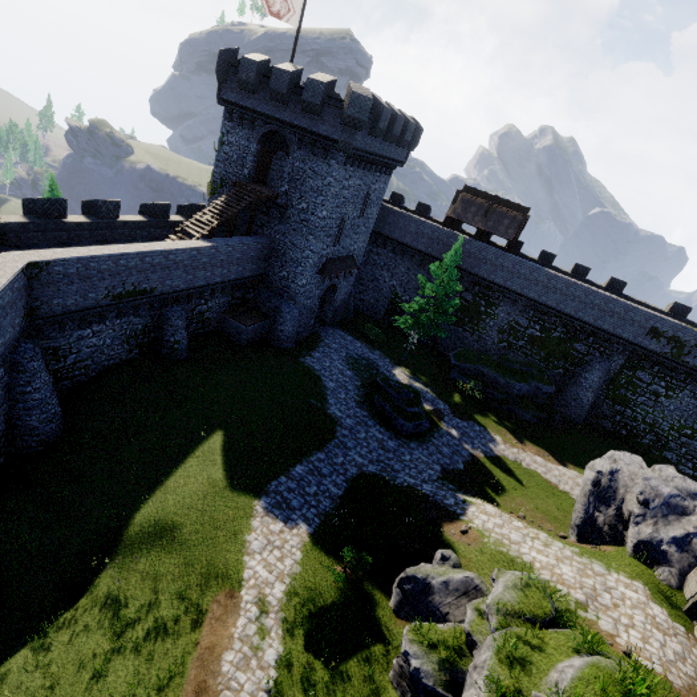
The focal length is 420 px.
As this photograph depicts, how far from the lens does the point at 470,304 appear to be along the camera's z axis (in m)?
39.5

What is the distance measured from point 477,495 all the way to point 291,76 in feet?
86.9

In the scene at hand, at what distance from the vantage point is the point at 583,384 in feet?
119

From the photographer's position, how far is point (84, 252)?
1814 centimetres

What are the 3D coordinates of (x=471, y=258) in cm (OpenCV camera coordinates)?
(1075, -796, 3791)

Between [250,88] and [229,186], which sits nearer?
[250,88]

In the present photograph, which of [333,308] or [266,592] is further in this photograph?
[333,308]

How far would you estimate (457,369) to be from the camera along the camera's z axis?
36062 mm

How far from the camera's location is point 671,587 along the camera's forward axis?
53.4 feet

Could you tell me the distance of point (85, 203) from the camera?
22.3 meters

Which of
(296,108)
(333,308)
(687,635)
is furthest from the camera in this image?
(333,308)

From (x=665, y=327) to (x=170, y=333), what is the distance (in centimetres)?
3546

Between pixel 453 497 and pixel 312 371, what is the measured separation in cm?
1282

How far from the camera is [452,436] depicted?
28.0m

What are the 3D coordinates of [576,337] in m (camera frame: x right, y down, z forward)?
(18.97, -0.92, 36.53)

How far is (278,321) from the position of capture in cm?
3086

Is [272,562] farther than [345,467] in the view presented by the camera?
No

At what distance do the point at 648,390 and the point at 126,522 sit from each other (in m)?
38.0

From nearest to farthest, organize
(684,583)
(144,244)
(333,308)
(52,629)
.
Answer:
(52,629) < (684,583) < (144,244) < (333,308)

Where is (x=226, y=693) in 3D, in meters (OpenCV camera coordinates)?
(-3.52, 9.90, 12.02)

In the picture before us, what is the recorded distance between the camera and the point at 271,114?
1070 inches

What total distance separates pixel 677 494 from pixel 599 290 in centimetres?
2102

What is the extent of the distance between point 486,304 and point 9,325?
113ft
